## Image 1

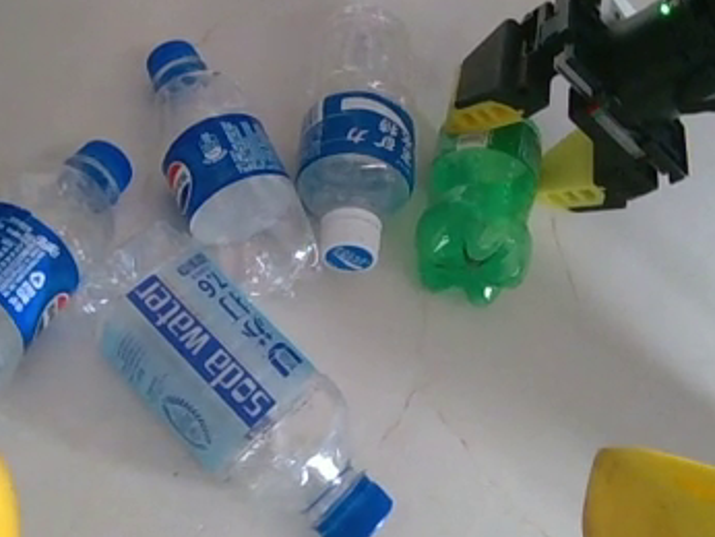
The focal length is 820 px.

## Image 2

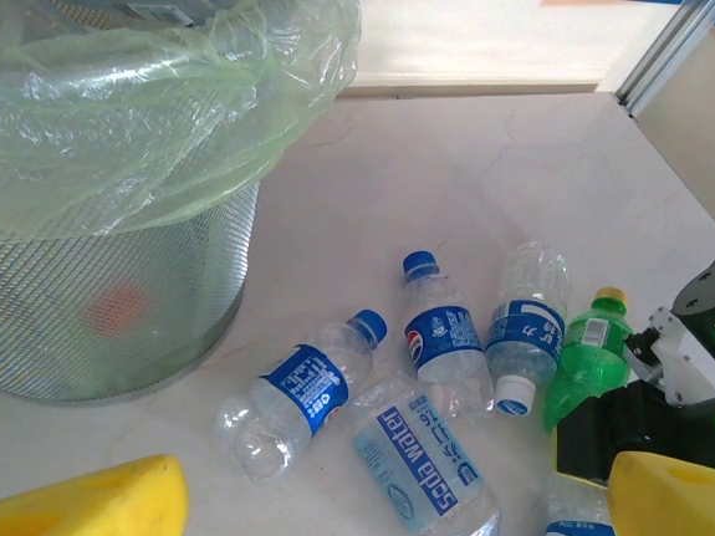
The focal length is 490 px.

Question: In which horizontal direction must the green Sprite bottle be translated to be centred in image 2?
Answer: left

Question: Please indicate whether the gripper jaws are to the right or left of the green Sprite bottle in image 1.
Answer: left

